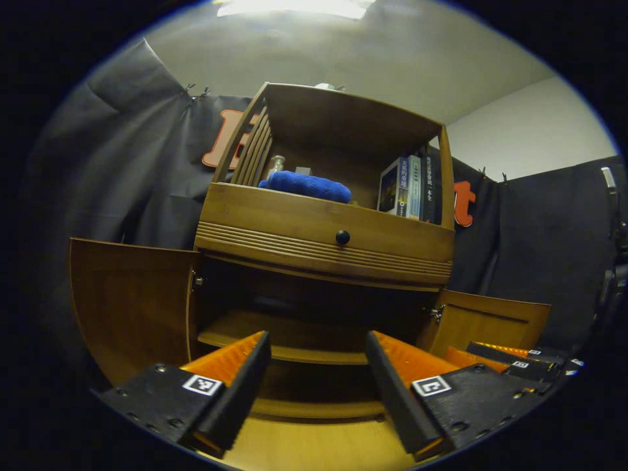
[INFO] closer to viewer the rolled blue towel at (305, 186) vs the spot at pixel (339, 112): rolled blue towel at (305, 186)
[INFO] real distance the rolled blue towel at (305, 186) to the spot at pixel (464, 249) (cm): 86.7
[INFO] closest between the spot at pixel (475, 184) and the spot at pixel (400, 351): spot at pixel (400, 351)
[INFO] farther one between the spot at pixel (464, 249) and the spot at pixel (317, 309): spot at pixel (464, 249)
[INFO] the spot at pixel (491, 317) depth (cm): 22.7
